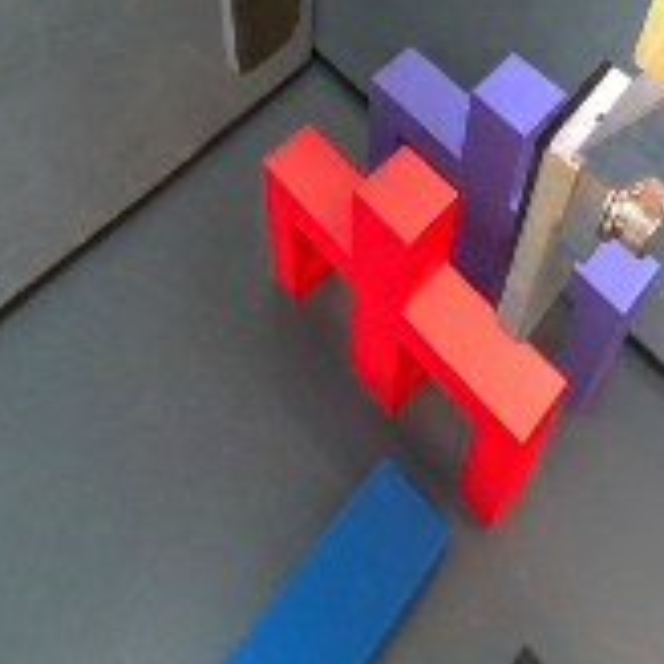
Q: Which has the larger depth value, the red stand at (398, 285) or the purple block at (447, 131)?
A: The purple block
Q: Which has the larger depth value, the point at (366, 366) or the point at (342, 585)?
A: The point at (366, 366)
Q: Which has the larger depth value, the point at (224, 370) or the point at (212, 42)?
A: The point at (212, 42)
